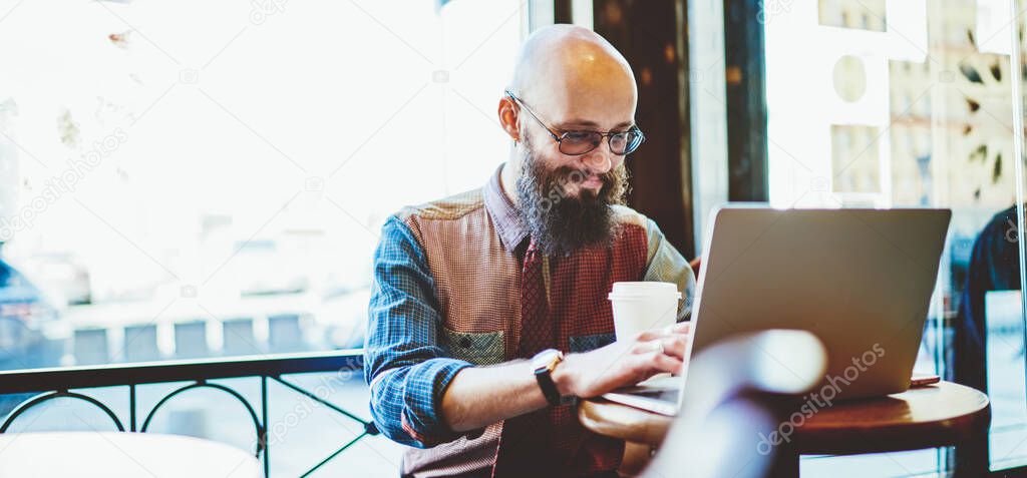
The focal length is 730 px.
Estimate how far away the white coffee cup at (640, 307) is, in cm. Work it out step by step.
Opposite edges: (607, 297), (681, 297)
Physical size: about 11.3 cm
Size in pixels = 681 - 607 = 74 px
Depth = focal length * physical size / size in pixels = 730 * 11.3 / 74 = 111.5 cm
